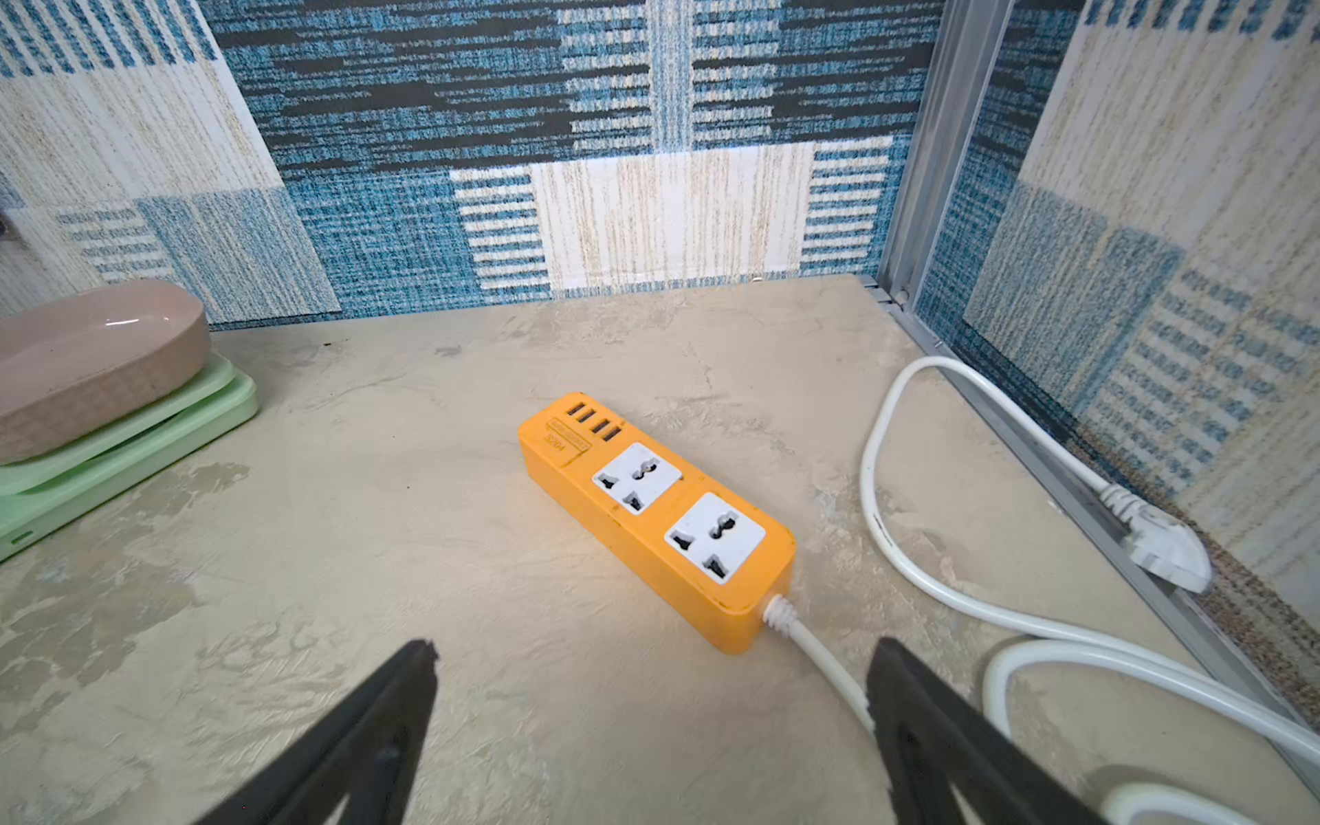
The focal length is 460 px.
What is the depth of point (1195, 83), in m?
0.22
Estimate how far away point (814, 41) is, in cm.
38.5
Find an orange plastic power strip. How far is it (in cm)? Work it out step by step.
Position in the image: (685, 531)
Edge pixels: (617, 555), (696, 469)
Size in the image = √((696 - 617)² + (555 - 469)²) = 117 px
Actual size ≈ 5.6 cm
Depth = focal length · actual size / size in the image = 460 · 5.6 / 117 = 22.0 cm
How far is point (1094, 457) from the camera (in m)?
0.29
